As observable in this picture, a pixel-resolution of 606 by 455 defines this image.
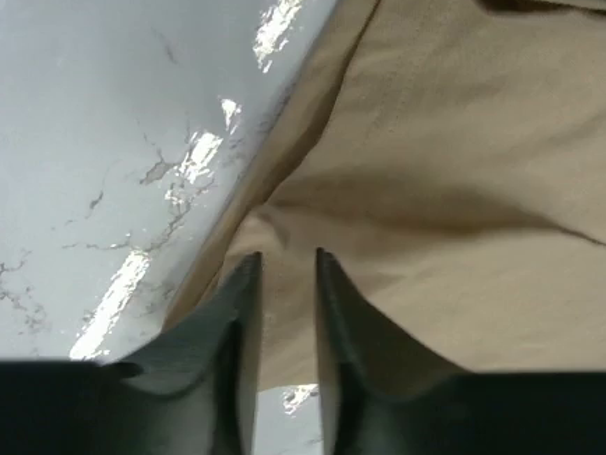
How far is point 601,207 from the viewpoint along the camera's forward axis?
232 millimetres

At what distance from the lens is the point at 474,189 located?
206 mm

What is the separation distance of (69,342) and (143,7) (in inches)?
5.26

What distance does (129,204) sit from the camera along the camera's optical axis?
0.173 metres

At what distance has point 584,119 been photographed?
0.196m

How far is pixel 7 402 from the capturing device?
0.107 feet

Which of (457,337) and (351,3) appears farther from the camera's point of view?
(457,337)

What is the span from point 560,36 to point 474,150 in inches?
1.78

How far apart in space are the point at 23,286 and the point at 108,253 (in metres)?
0.032

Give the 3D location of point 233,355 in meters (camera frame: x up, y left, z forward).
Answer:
(-0.019, 0.011, 0.084)

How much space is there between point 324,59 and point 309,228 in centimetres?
6.5

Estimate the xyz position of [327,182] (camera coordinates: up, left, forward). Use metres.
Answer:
(0.016, -0.008, 0.185)

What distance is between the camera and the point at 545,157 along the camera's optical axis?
0.668 feet

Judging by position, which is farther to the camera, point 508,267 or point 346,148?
point 508,267

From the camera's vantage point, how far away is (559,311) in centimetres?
28.0

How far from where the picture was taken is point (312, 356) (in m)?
0.247

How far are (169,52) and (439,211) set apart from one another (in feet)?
0.383

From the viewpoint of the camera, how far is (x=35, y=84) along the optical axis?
0.140 meters

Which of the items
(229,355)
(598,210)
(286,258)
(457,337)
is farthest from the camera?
(457,337)

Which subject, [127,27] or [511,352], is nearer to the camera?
[127,27]

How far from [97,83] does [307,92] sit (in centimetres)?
5.9

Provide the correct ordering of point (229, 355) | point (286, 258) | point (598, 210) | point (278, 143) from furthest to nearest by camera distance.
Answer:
point (598, 210)
point (286, 258)
point (278, 143)
point (229, 355)

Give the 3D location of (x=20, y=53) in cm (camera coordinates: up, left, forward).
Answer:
(4.4, 7.1, 13.4)
